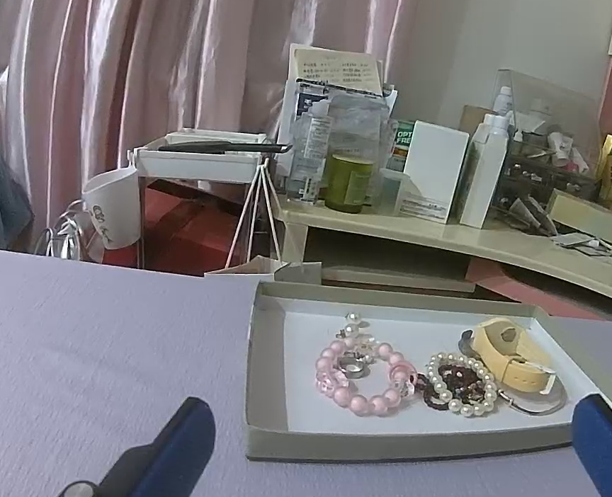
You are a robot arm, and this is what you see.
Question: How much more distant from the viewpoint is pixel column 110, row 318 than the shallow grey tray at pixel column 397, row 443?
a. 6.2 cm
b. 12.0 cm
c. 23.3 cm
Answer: b

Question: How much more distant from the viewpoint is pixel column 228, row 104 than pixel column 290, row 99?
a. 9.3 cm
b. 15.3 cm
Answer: b

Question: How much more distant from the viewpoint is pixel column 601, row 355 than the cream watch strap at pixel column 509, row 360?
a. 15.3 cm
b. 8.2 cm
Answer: b

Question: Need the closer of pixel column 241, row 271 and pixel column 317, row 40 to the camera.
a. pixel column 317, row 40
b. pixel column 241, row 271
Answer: b

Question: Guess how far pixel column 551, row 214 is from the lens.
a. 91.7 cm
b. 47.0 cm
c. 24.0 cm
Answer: a

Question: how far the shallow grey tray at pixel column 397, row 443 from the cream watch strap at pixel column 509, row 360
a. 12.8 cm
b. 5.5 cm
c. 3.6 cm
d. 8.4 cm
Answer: a

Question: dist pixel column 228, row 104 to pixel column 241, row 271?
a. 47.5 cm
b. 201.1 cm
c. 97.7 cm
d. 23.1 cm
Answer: a

